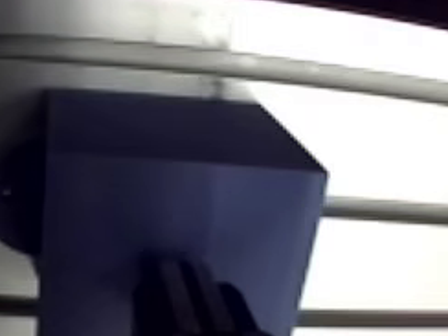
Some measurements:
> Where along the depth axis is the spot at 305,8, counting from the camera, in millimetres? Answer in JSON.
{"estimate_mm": 242}
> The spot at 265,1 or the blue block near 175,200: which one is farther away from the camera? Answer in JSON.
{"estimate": "spot at 265,1"}
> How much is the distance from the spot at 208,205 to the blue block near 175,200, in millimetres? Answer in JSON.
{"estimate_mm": 9}
